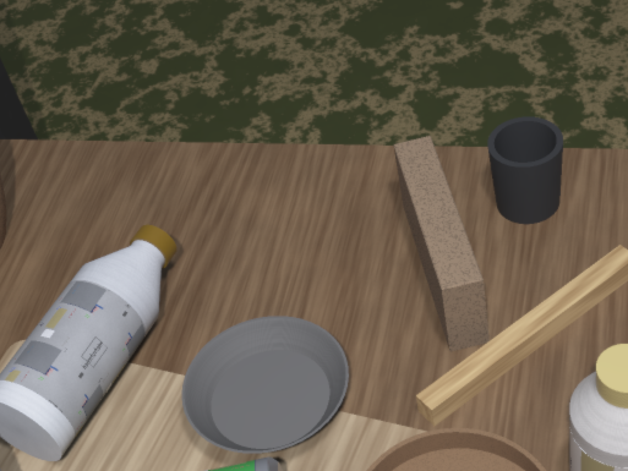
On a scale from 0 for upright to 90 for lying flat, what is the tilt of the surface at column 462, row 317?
0 degrees
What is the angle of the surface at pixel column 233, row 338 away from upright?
37 degrees
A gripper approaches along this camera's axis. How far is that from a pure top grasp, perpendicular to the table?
45 degrees
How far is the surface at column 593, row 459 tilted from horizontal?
90 degrees
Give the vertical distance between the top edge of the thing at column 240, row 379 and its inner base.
17 millimetres
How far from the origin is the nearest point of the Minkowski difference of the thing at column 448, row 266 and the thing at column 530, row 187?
34 millimetres
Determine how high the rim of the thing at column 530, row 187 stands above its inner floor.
53 millimetres
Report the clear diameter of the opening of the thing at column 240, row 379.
101 millimetres
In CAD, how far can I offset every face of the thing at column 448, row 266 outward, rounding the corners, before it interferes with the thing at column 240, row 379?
64 millimetres
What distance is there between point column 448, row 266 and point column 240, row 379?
152 millimetres
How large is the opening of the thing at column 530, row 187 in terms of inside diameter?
40 millimetres
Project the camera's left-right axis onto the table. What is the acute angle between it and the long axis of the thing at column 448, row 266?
80 degrees
